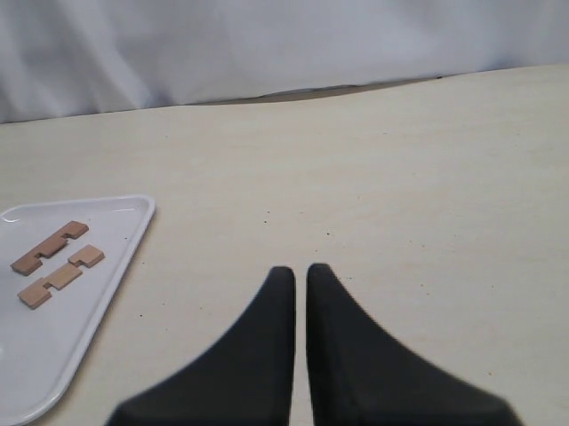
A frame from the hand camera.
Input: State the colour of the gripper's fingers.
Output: The gripper's fingers are black.
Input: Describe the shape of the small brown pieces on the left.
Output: Small, flat rectangular blocks
Input: From where this photo was taken, how far away is the tray at <108, 267>? [mm] Reply in plain English.
Output: 396 mm or so.
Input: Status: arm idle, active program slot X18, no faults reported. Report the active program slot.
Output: The active program slot is X18.
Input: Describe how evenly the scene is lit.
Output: Fairly even, soft lighting
